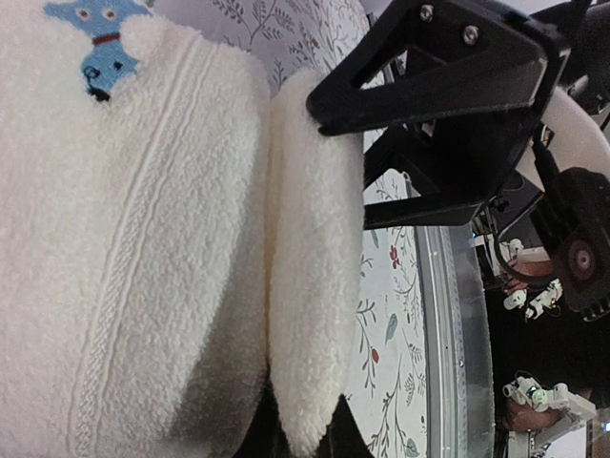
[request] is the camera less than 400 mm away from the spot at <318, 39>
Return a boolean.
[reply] True
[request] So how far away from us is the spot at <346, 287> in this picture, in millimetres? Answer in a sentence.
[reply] The spot at <346, 287> has a depth from the camera of 78 mm.
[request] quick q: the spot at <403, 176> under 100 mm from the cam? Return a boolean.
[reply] False
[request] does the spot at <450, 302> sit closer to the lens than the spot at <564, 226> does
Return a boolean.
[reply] False
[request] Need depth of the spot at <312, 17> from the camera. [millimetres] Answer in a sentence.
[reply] The spot at <312, 17> has a depth from the camera of 248 mm.
